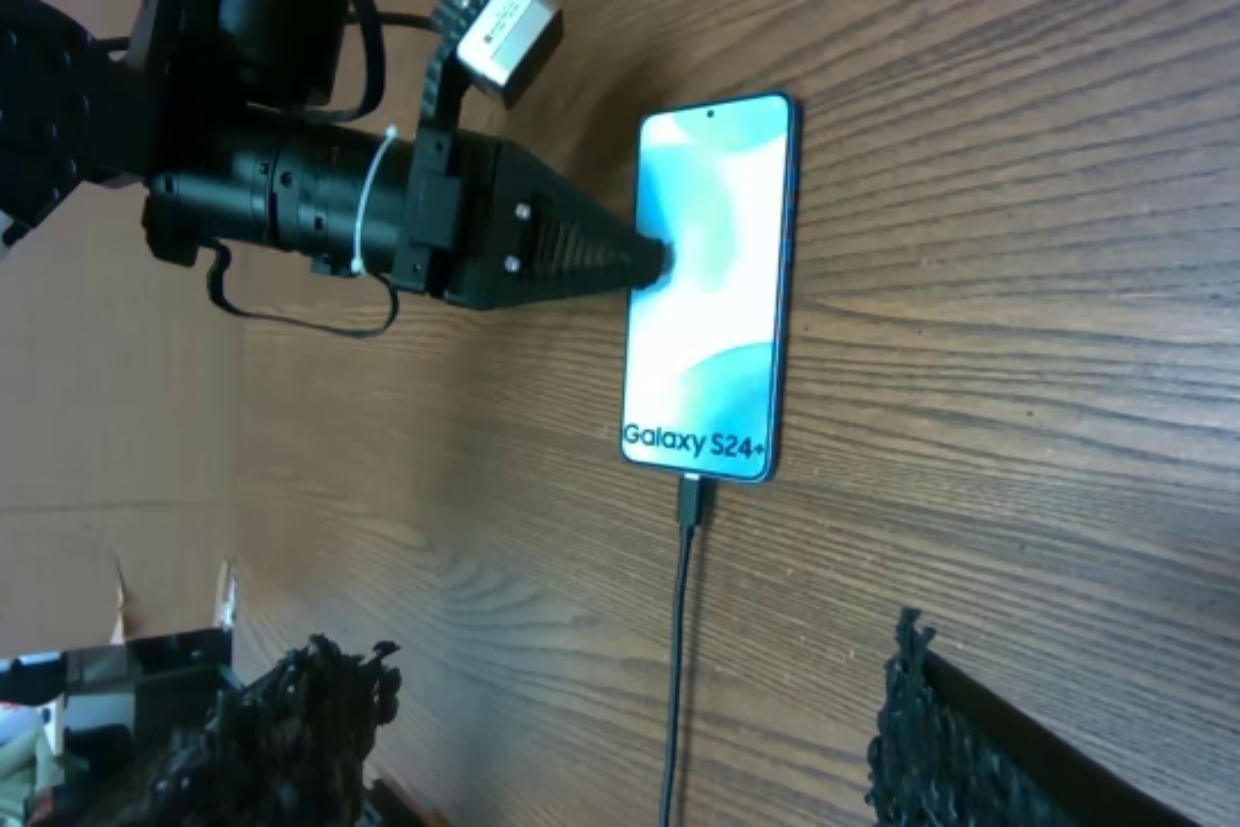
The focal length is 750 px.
The estimated length of the phone near column 719, row 148 is 0.160 metres.
The picture puts the phone near column 719, row 148 at a depth of 0.318 metres.
